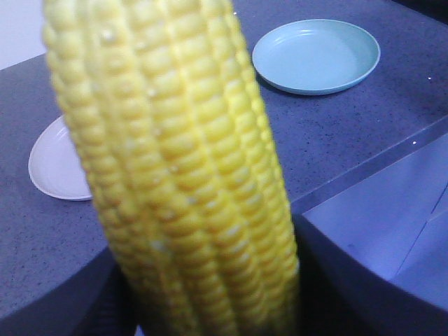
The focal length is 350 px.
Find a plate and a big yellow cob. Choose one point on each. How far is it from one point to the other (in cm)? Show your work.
Plate: pixel (319, 56), depth ~ 60.3 cm
Big yellow cob: pixel (152, 78), depth ~ 6.8 cm
Offset in the image plane ~ 24.9 cm
Depth offset = 60.3 - 6.8 = 53.5 cm
Straight-line distance = sqrt(offset in the image plane**2 + depth offset**2) = sqrt(24.9**2 + 53.5**2) = 59.0 cm
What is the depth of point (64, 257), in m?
0.43
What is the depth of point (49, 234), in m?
0.45
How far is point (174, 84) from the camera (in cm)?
6.9
